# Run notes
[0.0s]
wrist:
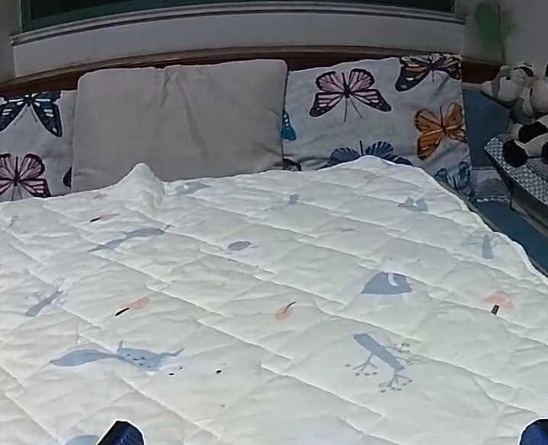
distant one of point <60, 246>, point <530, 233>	Point <530, 233>.
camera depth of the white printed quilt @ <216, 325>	13.8 inches.
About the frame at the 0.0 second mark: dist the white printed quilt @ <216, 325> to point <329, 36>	74.1 inches.
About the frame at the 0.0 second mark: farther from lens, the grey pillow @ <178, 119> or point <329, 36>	Point <329, 36>.
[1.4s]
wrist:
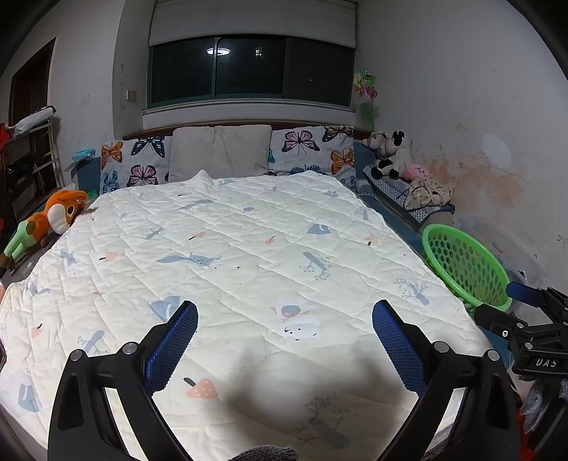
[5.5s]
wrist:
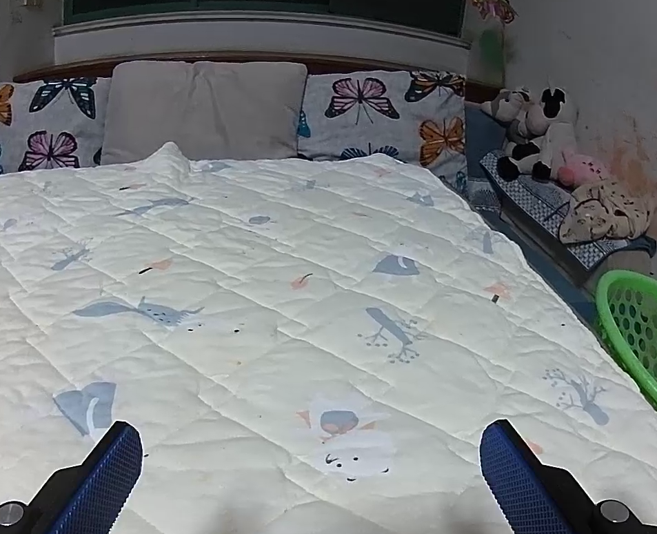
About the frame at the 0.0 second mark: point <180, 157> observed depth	47.1 inches.
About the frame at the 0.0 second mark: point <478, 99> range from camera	55.3 inches.
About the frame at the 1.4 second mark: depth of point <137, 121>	55.4 inches.
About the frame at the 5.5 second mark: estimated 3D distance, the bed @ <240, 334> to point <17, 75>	68.3 inches.
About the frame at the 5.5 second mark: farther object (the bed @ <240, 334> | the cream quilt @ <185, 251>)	The cream quilt.
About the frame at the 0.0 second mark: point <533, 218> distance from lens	50.2 inches.
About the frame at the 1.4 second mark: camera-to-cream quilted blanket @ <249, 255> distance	12.8 inches.
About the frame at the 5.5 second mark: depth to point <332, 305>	12.9 inches.
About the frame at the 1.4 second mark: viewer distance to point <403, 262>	12.8 inches.
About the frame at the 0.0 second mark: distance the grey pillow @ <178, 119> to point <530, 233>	40.0 inches.
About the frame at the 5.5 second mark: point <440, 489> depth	7.7 inches.
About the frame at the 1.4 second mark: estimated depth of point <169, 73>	55.9 inches.
